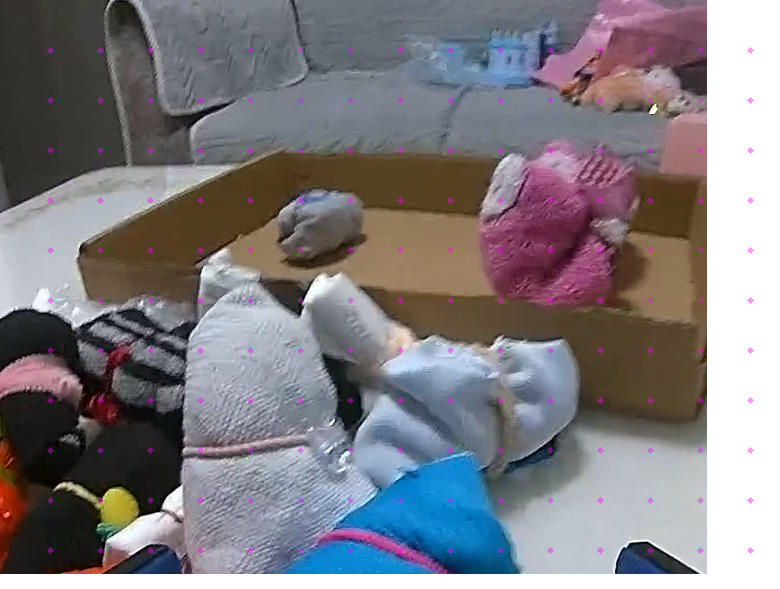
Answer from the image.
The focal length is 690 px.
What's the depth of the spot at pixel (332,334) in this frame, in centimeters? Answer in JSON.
{"estimate_cm": 24.0}
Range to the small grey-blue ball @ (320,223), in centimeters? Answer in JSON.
{"estimate_cm": 40.5}
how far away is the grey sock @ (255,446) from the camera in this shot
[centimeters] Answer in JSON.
{"estimate_cm": 17.7}
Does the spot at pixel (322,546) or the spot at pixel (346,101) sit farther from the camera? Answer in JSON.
{"estimate": "spot at pixel (346,101)"}
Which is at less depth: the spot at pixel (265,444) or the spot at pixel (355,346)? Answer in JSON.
{"estimate": "spot at pixel (265,444)"}
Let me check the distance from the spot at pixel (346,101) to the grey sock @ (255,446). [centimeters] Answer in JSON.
{"estimate_cm": 136.7}
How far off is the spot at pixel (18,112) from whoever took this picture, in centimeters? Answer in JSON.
{"estimate_cm": 236.6}
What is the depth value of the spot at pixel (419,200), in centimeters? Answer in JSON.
{"estimate_cm": 49.2}
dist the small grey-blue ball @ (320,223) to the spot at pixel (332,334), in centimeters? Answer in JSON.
{"estimate_cm": 17.4}
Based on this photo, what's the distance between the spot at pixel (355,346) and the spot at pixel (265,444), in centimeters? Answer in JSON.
{"estimate_cm": 7.1}
